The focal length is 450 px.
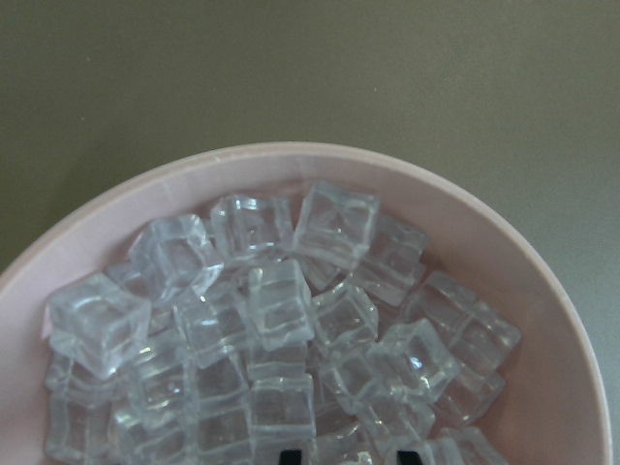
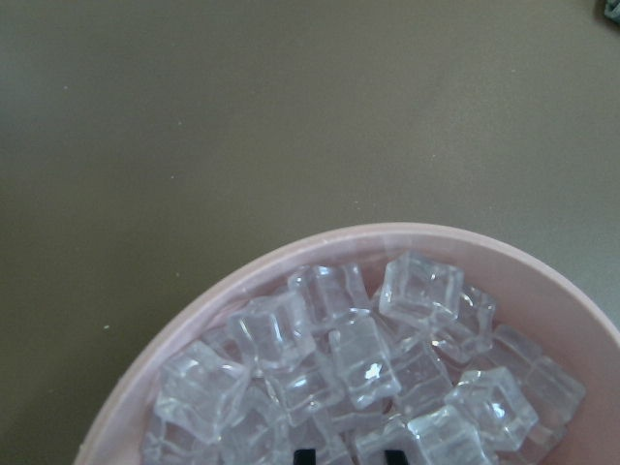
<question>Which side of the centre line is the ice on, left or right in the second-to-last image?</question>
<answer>left</answer>
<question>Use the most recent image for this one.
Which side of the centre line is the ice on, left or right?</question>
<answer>right</answer>
